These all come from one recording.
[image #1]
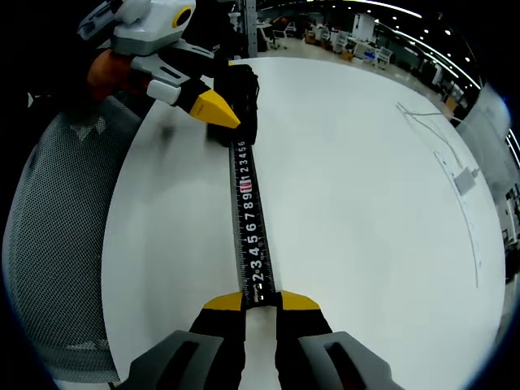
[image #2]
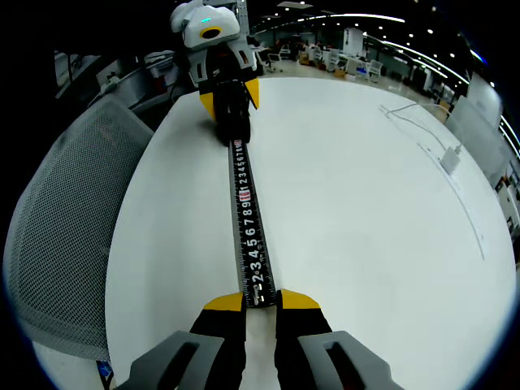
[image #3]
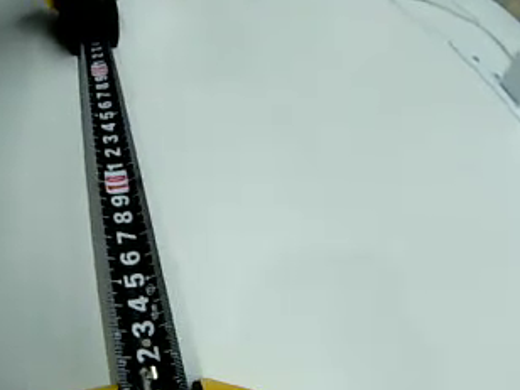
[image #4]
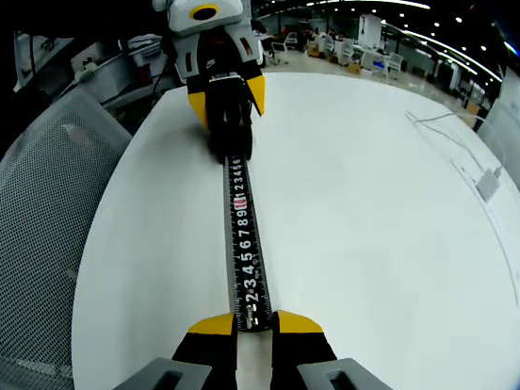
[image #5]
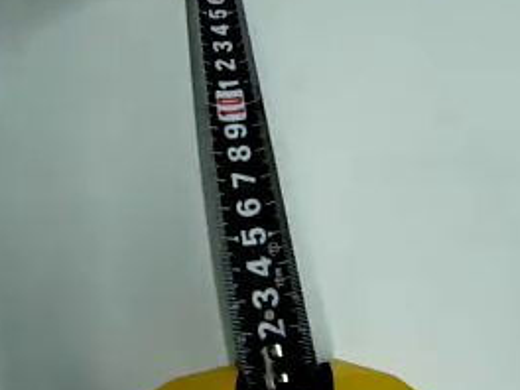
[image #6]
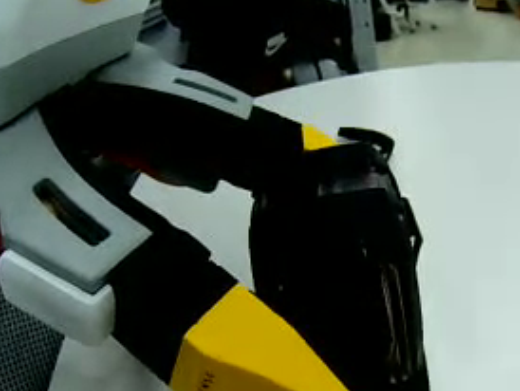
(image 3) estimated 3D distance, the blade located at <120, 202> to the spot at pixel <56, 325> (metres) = 0.062
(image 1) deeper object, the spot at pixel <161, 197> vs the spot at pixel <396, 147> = spot at pixel <396, 147>
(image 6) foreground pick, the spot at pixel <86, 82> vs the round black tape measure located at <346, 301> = round black tape measure located at <346, 301>
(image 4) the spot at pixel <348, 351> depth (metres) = 0.095
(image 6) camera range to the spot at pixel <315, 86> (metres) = 0.488
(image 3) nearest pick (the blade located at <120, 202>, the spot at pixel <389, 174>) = blade located at <120, 202>
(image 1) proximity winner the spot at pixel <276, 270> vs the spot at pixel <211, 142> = spot at pixel <276, 270>
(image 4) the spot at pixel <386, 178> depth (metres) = 0.200
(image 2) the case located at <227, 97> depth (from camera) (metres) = 0.195
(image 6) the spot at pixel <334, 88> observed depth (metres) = 0.460
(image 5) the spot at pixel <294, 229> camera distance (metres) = 0.144
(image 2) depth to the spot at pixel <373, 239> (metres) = 0.143
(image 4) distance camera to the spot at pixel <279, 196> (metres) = 0.184
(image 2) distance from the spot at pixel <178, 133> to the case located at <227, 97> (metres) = 0.130
